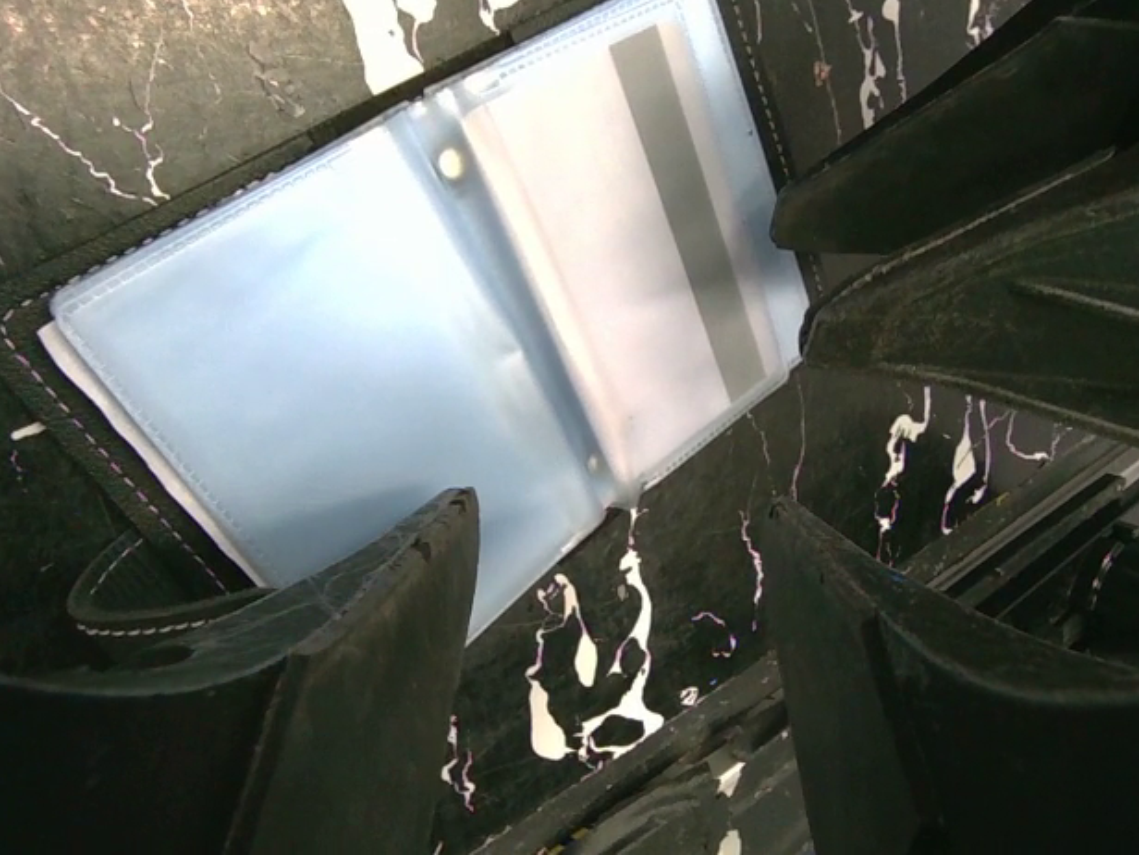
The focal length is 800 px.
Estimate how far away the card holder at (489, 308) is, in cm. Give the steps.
True size: about 14.0 cm
Edge pixels: (182, 506), (773, 188)
Apparent size = sqrt((773 - 182)^2 + (506 - 188)^2) = 671 px
Depth = focal length * true size / apparent size = 800 * 14.0 / 671 = 16.7 cm
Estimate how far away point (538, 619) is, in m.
0.189
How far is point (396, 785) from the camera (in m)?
0.098
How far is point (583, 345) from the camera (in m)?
0.169
